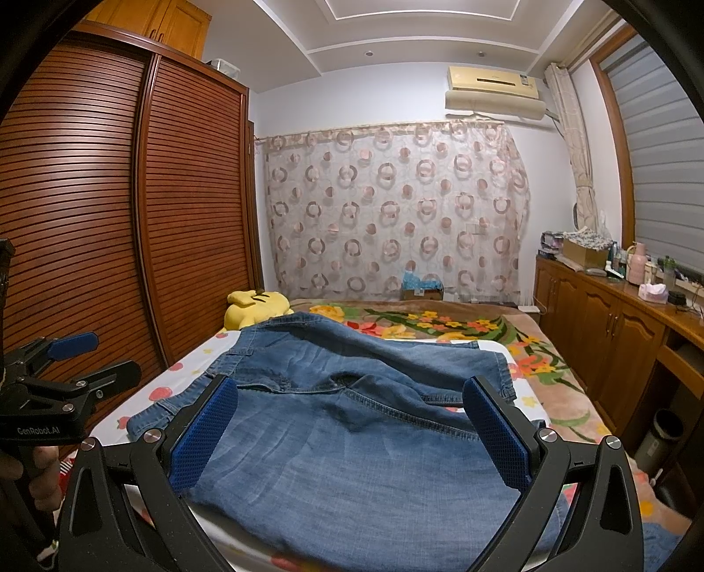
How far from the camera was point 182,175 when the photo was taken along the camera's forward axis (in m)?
1.012

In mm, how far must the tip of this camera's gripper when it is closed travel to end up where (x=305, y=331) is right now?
330

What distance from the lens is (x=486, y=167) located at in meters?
1.899

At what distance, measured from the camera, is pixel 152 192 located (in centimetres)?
87.1

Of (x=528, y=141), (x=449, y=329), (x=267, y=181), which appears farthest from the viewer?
(x=267, y=181)

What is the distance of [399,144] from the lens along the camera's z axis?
2053 mm

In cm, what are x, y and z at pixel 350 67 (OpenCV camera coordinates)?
(1.1, -213.2, 192.4)

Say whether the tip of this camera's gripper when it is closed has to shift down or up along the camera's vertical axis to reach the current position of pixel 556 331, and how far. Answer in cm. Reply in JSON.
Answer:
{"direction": "down", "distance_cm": 16.3}

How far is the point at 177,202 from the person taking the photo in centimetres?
101.3

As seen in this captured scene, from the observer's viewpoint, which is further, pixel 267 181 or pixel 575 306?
pixel 267 181

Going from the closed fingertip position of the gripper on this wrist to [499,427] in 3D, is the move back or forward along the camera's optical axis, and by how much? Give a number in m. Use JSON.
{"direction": "back", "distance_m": 0.046}

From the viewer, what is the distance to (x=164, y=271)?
98.6 centimetres

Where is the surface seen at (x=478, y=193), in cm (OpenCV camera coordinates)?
(102.6, -86.8, 198.1)

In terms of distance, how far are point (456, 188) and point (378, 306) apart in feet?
4.129

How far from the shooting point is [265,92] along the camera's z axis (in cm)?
218.3

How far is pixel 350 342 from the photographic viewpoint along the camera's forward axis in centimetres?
42.7

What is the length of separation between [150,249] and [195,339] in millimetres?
468

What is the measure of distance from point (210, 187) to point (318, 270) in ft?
4.618

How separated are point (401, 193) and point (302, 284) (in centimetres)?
120.1

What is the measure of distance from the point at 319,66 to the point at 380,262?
191.1 cm

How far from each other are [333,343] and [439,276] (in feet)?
6.493

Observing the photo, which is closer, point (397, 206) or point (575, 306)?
point (575, 306)

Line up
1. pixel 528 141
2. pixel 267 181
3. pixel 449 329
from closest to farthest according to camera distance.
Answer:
pixel 449 329 → pixel 528 141 → pixel 267 181

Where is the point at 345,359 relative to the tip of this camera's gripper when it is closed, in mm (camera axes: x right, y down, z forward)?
(-6, 45, 277)

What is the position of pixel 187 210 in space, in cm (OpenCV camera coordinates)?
(-72.0, -41.1, 107.7)

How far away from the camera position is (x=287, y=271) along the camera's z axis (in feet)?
8.551
